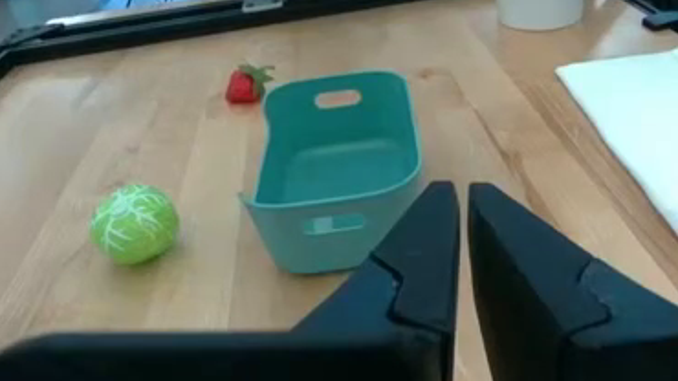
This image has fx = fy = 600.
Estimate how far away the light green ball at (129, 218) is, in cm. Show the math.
Real span ≈ 4.7 cm
Endpoints: (111, 194), (157, 253)
Span in the image = √((157 − 111)² + (253 − 194)²) = 75 px
Depth = focal length × real span / span in the image = 600 × 4.7 / 75 = 37.6 cm
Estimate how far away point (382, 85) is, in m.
0.444
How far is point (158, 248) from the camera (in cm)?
36.6
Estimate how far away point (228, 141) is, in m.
0.500
